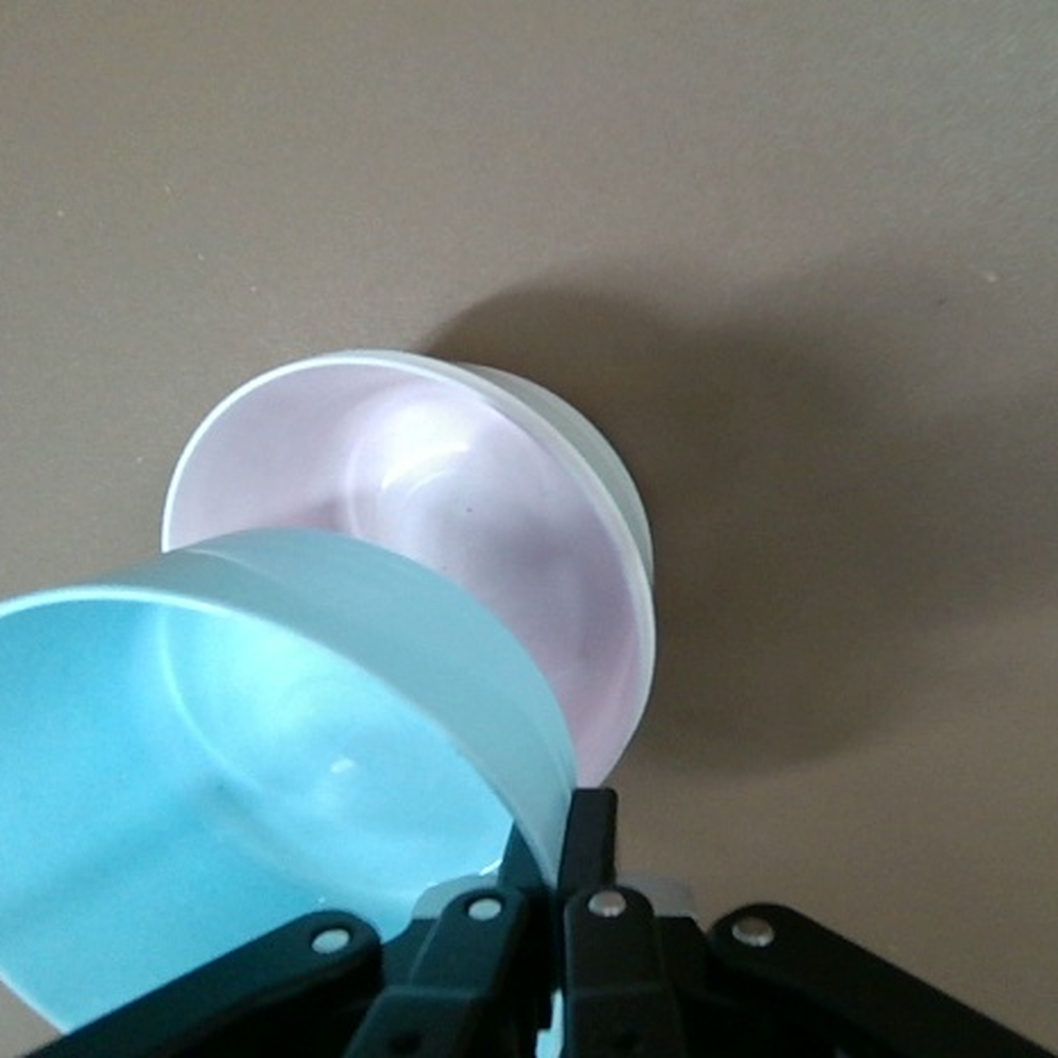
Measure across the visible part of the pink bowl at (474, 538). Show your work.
Actual size ≈ 11.0 cm
Edges: (229, 398), (657, 640)
Size in pixels = sqrt((657 - 229)^2 + (640 - 398)^2) = 492 px
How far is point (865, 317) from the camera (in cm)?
19.9
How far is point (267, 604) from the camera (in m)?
0.12
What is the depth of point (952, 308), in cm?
19.4
